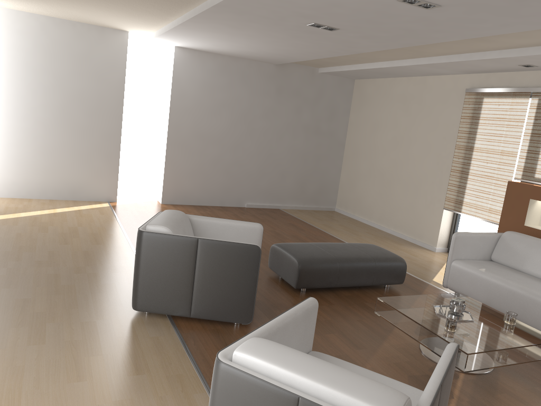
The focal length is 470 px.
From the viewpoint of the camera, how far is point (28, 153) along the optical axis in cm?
674

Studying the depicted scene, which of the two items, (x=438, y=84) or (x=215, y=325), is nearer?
(x=215, y=325)

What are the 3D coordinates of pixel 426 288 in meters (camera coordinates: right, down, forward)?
(1.67, 0.92, 5.01)

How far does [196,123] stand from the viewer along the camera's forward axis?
25.2 feet

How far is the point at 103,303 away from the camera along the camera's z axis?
11.9 feet

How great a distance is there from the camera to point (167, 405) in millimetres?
2478

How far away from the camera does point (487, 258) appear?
16.7 feet

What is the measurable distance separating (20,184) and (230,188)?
323 centimetres

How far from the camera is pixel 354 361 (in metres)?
3.21

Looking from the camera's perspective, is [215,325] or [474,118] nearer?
[215,325]

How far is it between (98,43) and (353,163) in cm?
472

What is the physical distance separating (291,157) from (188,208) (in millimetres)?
2133

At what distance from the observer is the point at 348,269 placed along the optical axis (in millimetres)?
4501

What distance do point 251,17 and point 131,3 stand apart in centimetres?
142

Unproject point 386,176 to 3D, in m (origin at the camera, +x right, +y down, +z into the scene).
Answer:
(1.94, -0.45, 7.83)

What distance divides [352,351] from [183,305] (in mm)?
1268

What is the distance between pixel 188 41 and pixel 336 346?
4.92m

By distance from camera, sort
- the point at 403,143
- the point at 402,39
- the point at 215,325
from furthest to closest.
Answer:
the point at 403,143
the point at 402,39
the point at 215,325

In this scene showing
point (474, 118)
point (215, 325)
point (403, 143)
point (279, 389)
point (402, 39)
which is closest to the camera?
point (279, 389)

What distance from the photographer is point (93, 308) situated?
3512mm

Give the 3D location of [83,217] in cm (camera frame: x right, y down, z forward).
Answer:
(-248, 19, 621)

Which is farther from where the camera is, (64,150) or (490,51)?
(64,150)

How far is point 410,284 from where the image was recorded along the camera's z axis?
5.11 metres
